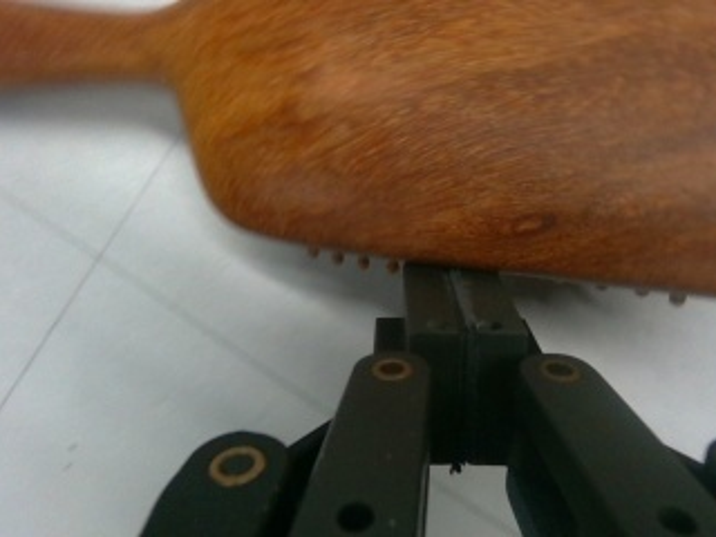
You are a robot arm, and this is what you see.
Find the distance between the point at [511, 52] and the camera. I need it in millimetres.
73 millimeters
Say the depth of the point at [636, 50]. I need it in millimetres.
72 millimeters
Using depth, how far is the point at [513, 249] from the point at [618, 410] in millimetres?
30 millimeters
